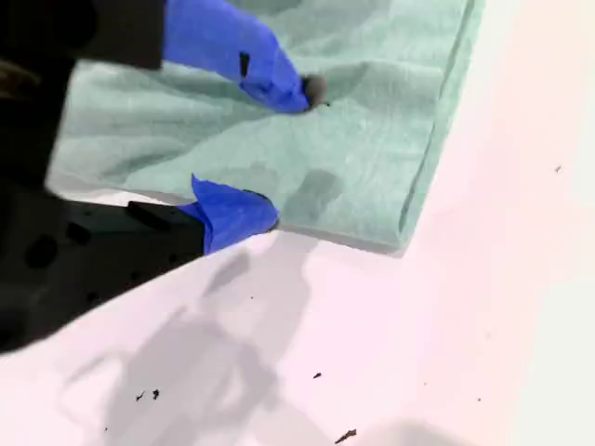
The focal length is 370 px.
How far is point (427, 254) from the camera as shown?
0.109 metres

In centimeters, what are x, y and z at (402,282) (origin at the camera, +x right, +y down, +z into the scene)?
(3.0, 1.6, 10.8)

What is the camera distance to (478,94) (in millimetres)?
122

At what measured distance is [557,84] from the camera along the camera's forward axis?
11.7 cm

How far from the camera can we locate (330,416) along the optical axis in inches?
3.95

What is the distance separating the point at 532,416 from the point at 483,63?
4.33 inches

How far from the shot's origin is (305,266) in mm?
116

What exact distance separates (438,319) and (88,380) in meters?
0.113

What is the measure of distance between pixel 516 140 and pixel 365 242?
5.7 centimetres

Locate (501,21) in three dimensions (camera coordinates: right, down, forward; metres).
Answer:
(0.071, -0.073, 0.129)

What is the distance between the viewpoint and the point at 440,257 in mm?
108

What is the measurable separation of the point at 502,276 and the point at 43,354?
15.3 cm

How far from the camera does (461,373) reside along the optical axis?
0.097m

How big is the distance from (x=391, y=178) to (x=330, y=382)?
6.2cm

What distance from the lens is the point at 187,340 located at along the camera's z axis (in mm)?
116

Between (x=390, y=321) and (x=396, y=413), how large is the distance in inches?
0.96

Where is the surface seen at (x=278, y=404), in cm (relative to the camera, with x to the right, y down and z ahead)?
(-0.6, 5.0, 10.4)

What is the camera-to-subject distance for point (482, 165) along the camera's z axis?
11.4 cm
